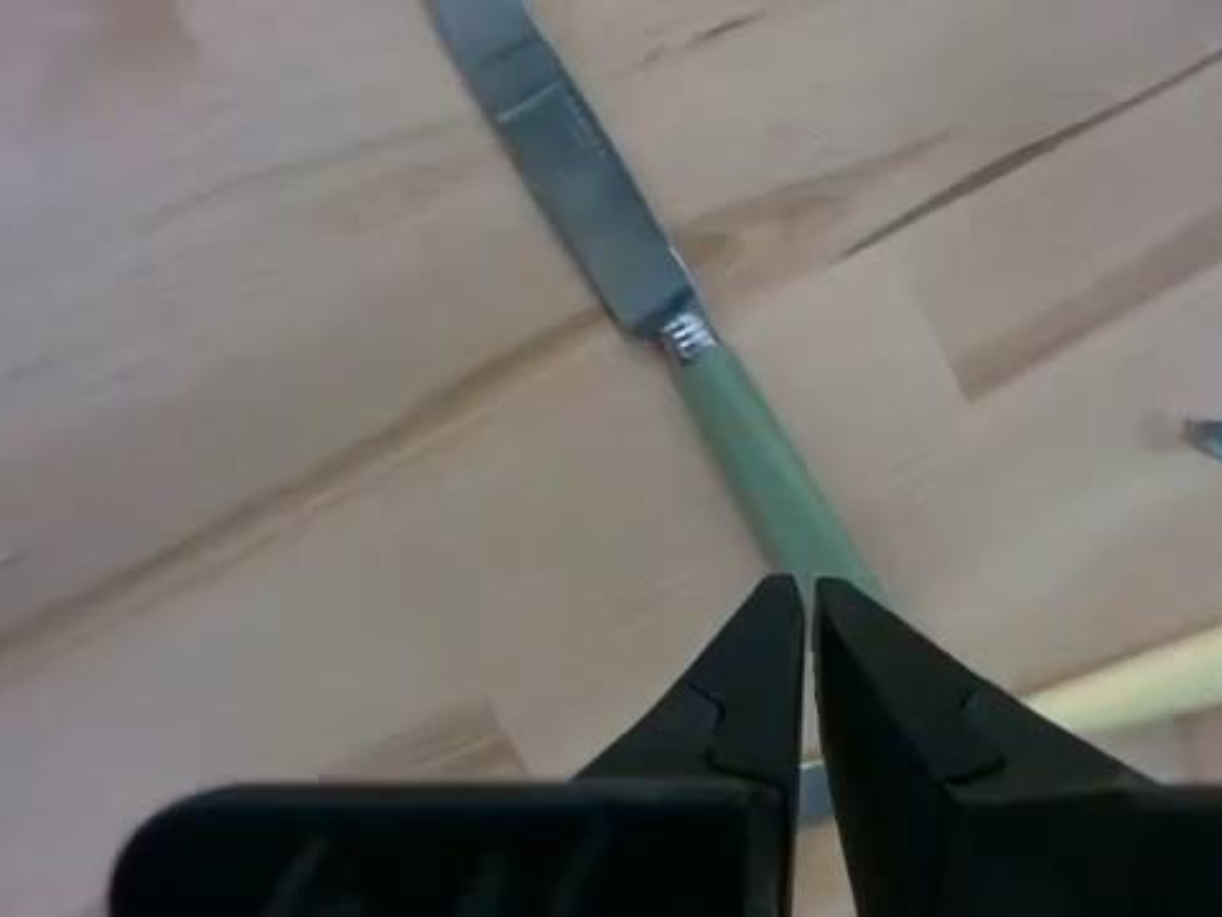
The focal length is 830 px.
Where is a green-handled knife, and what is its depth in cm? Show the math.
Position in the image: (512, 72)
Opposite edges: (619, 323), (691, 280)
Apparent span = √((691 - 619)² + (323 - 280)²) = 84 px
True span ≈ 1.8 cm
Depth = focal length × true span / apparent span = 830 × 1.8 / 84 = 17.8 cm
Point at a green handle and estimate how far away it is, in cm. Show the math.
Position in the image: (803, 533)
Opposite edges: (741, 508), (806, 467)
Apparent span = √((806 - 741)² + (508 - 467)²) = 77 px
True span ≈ 1.7 cm
Depth = focal length × true span / apparent span = 830 × 1.7 / 77 = 18.3 cm
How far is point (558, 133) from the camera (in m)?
0.173
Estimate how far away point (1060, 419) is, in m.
0.199
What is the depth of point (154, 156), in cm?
16.1
